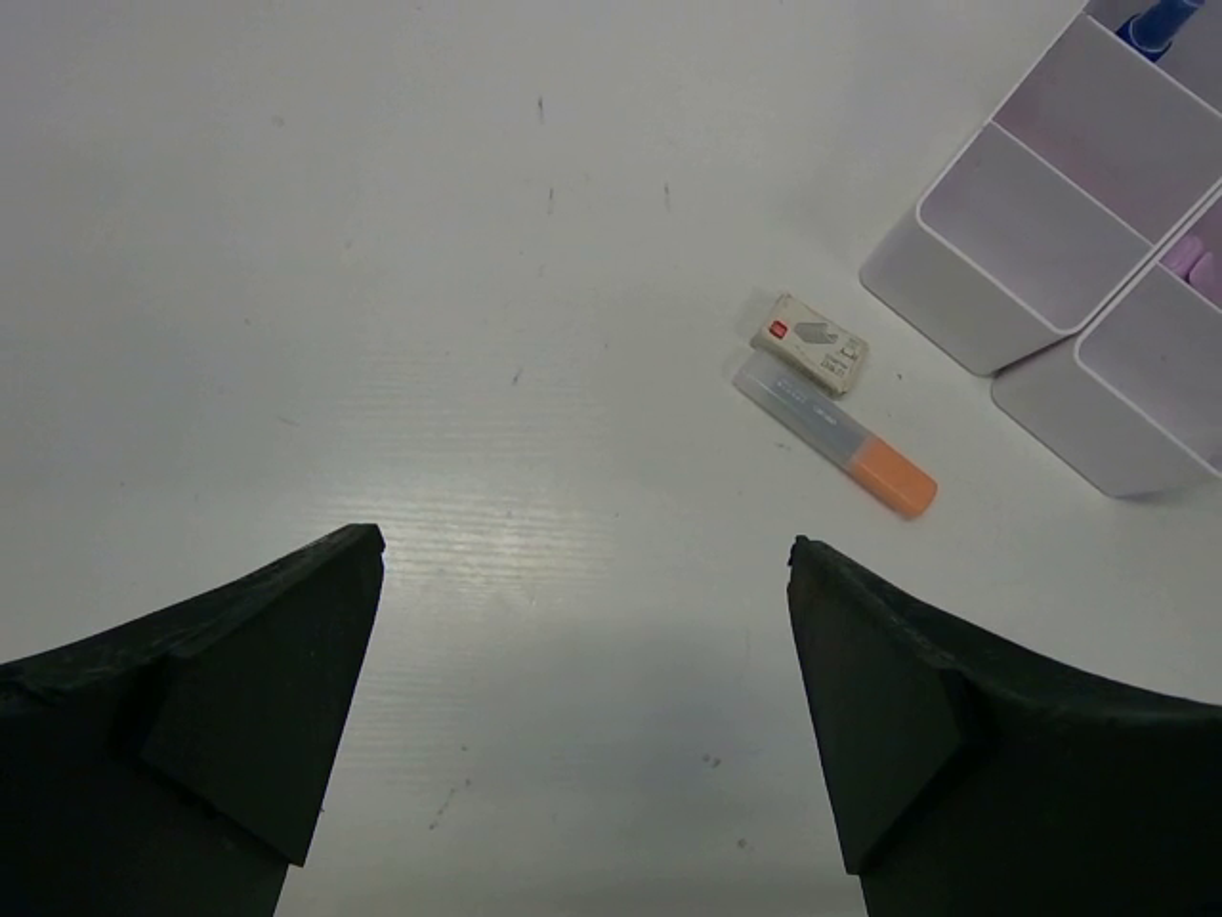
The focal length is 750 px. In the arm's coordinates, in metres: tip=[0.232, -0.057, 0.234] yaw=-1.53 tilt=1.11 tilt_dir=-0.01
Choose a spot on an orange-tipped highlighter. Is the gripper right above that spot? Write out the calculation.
Orange-tipped highlighter: pixel (766, 381)
Where the gripper would land: (553, 603)
Gap right in the image ≈ 0.106 m
Gap up in the image ≈ 0.113 m
Image right, in the arm's axes = (cos(yaw), sin(yaw)) = (cos(-1.53), sin(-1.53)) = (0.041, -0.999)
Image up, in the arm's axes = (-sin(yaw), cos(yaw)) = (0.999, 0.041)
Move = gap right × image right + gap up × image up = 0.106 × (0.041, -0.999) + 0.113 × (0.999, 0.041) = (0.117, -0.101) m
New position = tip + move = (0.232, -0.057) + (0.117, -0.101) = (0.349, -0.158) m
Length of the move = √(0.117² + (-0.101)²) = 0.155 m
Lined up (within 0.02 m)? 0.155 ≥ 0.02, so no
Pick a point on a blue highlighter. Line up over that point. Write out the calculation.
Blue highlighter: pixel (1148, 33)
Where the gripper would land: (553, 603)
Gap right in the image ≈ 0.246 m
Gap up in the image ≈ 0.240 m
Image right, in the arm's axes = (cos(yaw), sin(yaw)) = (cos(-1.53), sin(-1.53)) = (0.041, -0.999)
Image up, in the arm's axes = (-sin(yaw), cos(yaw)) = (0.999, 0.041)
Move = gap right × image right + gap up × image up = 0.246 × (0.041, -0.999) + 0.240 × (0.999, 0.041) = (0.250, -0.236) m
New position = tip + move = (0.232, -0.057) + (0.250, -0.236) = (0.482, -0.293) m
Length of the move = √(0.250² + (-0.236)²) = 0.344 m
Lined up to begin with (within 0.02 m)? 0.344 ≥ 0.02, so no
